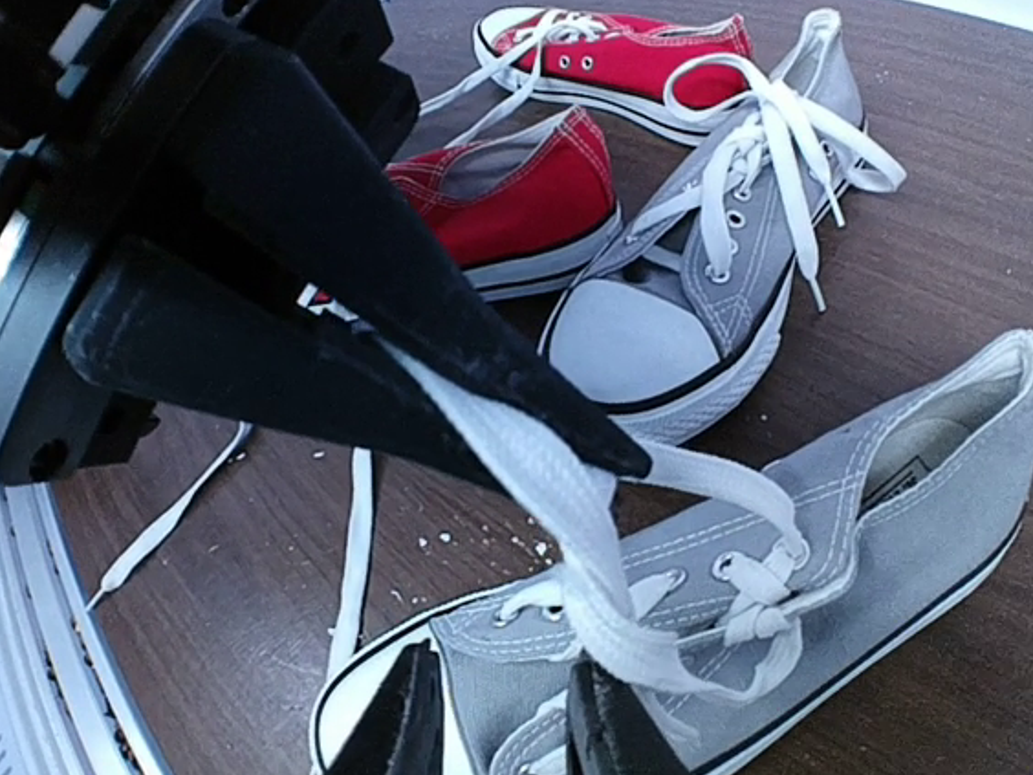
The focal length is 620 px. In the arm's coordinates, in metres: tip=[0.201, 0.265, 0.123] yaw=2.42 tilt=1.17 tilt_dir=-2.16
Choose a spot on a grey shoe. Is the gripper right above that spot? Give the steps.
Grey shoe: pixel (779, 601)
Where the gripper would land: (611, 729)
Gap right in the image ≈ 0.054 m
Gap up in the image ≈ 0.019 m
Image right, in the arm's axes = (cos(yaw), sin(yaw)) = (cos(2.42), sin(2.42)) = (-0.751, 0.661)
Image up, in the arm's axes = (-sin(yaw), cos(yaw)) = (-0.661, -0.751)
Move = gap right × image right + gap up × image up = 0.054 × (-0.751, 0.661) + 0.019 × (-0.661, -0.751) = (-0.053, 0.021) m
New position = tip + move = (0.201, 0.265) + (-0.053, 0.021) = (0.148, 0.286) m
Length of the move = √((-0.053)² + 0.021²) = 0.057 m
Lined up (within 0.02 m)? 0.057 ≥ 0.02, so no
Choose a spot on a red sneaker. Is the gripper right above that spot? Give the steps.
Red sneaker: pixel (522, 207)
Where the gripper would land: (611, 729)
Gap right in the image ≈ -0.007 m
Gap up in the image ≈ 0.212 m
Image right, in the arm's axes = (cos(yaw), sin(yaw)) = (cos(2.42), sin(2.42)) = (-0.751, 0.661)
Image up, in the arm's axes = (-sin(yaw), cos(yaw)) = (-0.661, -0.751)
Move = gap right × image right + gap up × image up = -0.007 × (-0.751, 0.661) + 0.212 × (-0.661, -0.751) = (-0.135, -0.164) m
New position = tip + move = (0.201, 0.265) + (-0.135, -0.164) = (0.066, 0.101) m
Length of the move = √((-0.135)² + (-0.164)²) = 0.212 m
Lined up (within 0.02 m)? 0.212 ≥ 0.02, so no
